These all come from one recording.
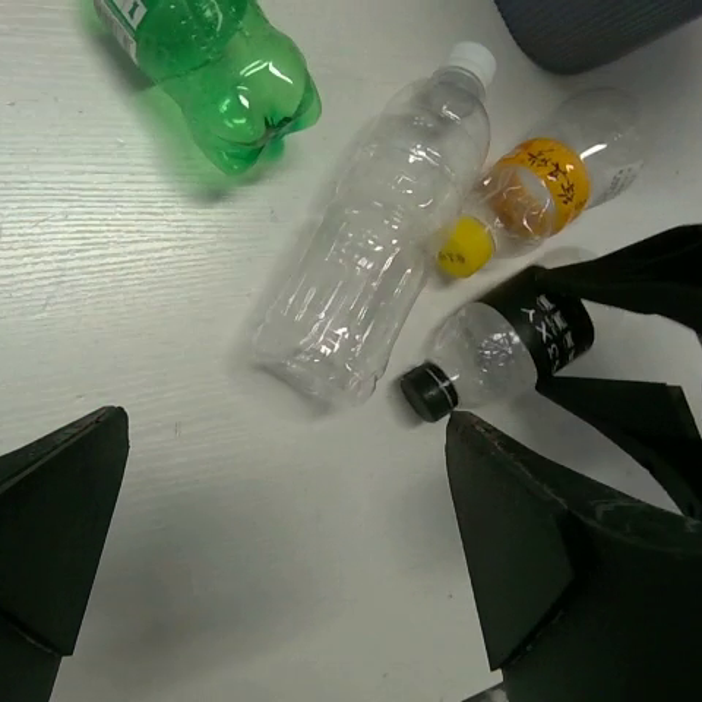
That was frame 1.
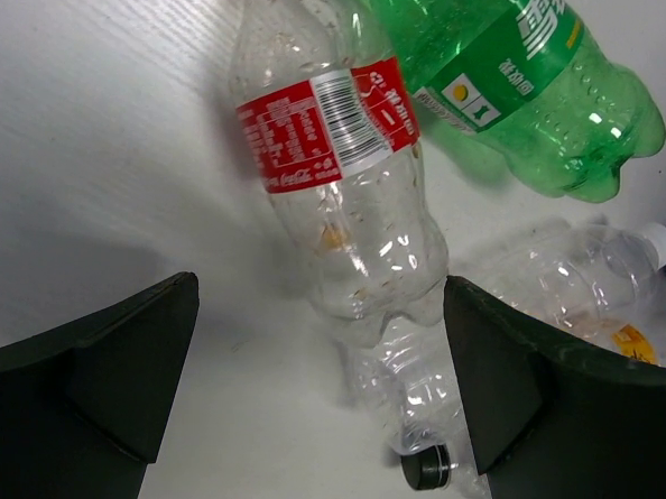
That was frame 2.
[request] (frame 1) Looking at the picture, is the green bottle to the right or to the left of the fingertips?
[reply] left
